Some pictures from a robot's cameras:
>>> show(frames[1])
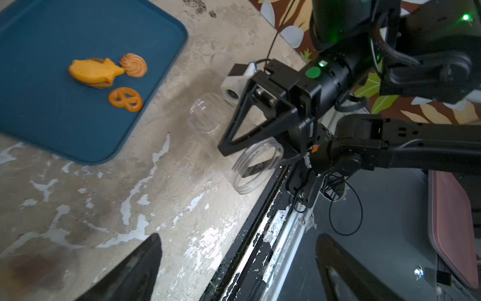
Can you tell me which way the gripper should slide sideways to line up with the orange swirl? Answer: left
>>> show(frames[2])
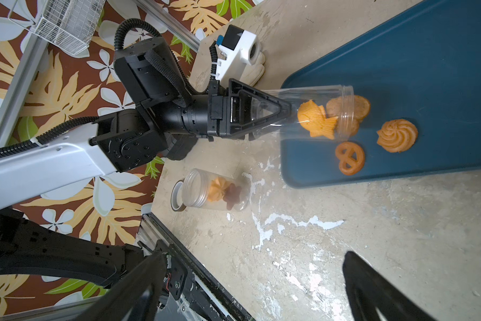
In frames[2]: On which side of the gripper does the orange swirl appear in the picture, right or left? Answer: right
